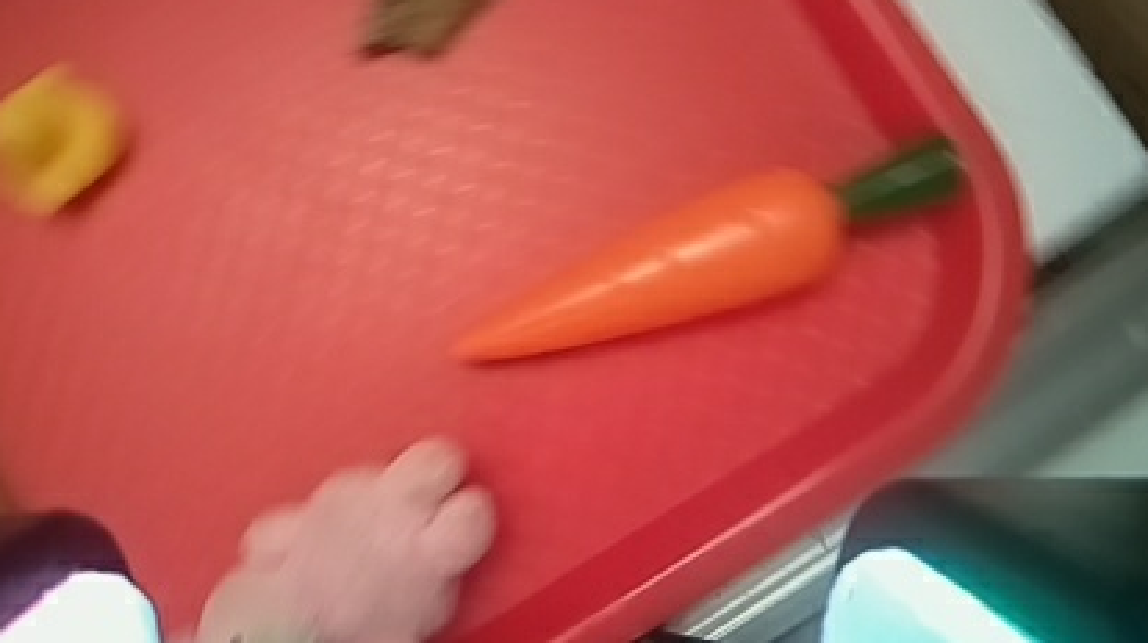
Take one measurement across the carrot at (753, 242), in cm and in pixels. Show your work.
Real size: about 12.7 cm
Edge pixels: (462, 359), (956, 161)
Apparent size = sqrt((956 - 462)^2 + (359 - 161)^2) = 532 px
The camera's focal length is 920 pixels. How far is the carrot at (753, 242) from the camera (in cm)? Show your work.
Depth = focal length * real size / apparent size = 920 * 12.7 / 532 = 22.0 cm
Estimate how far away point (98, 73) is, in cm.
25.0
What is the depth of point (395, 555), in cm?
20.3
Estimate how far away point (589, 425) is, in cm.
23.2
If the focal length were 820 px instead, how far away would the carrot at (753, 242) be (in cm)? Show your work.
Depth = focal length * real size / apparent size = 820 * 12.7 / 532 = 19.6 cm
